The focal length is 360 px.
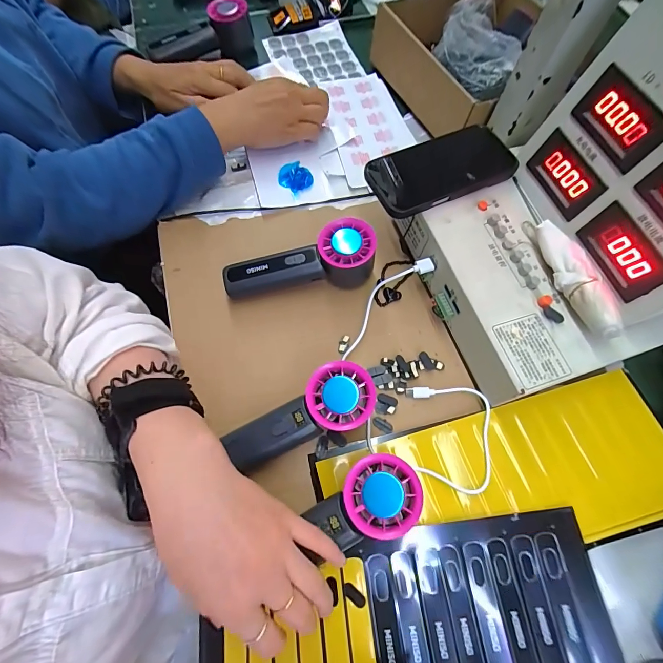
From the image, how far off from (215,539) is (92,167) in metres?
0.365

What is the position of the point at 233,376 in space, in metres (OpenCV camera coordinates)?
(-0.122, 0.056, 0.446)

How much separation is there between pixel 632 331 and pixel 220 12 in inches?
25.77

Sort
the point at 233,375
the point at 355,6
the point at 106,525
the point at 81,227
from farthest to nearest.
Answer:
the point at 355,6 > the point at 233,375 > the point at 81,227 > the point at 106,525

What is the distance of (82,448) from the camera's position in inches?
9.26

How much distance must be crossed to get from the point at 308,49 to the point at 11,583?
69.4 cm

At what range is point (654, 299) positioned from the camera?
0.293 m

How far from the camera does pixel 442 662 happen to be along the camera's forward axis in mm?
263

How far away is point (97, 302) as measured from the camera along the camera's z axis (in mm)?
300

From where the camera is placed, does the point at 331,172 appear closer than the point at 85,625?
No

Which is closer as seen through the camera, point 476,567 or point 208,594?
point 208,594

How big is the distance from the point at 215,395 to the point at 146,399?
0.207 m

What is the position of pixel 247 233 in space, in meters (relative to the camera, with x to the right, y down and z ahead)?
(-0.100, -0.116, 0.427)

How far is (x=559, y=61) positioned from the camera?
339 millimetres

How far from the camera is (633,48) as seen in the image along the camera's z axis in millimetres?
294

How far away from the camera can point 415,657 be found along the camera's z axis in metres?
0.266

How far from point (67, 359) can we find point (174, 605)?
21.7 centimetres

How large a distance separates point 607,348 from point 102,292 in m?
0.453

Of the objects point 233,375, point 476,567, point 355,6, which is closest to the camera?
point 476,567

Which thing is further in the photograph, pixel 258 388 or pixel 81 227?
pixel 258 388

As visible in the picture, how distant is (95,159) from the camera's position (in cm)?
36.2

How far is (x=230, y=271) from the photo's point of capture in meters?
0.365

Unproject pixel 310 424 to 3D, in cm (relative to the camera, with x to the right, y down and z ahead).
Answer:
(-1.8, 7.8, 30.2)
